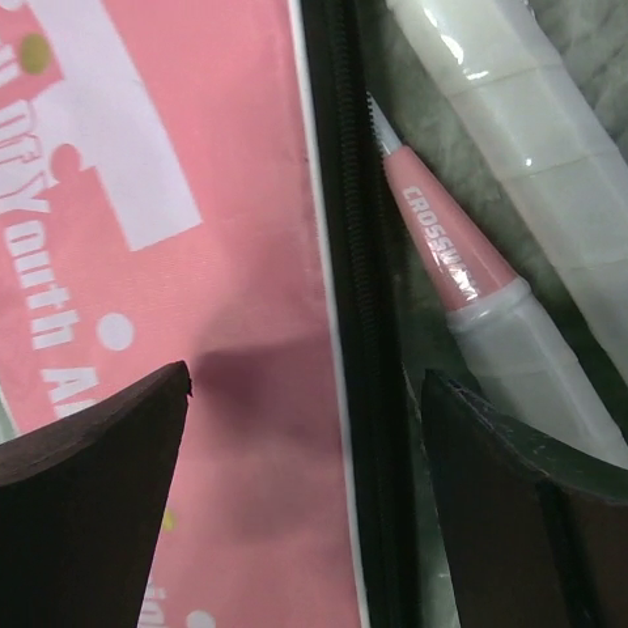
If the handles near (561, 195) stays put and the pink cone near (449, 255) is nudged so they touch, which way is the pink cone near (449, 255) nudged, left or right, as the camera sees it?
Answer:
right
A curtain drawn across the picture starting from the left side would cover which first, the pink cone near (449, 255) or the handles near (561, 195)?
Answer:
the pink cone
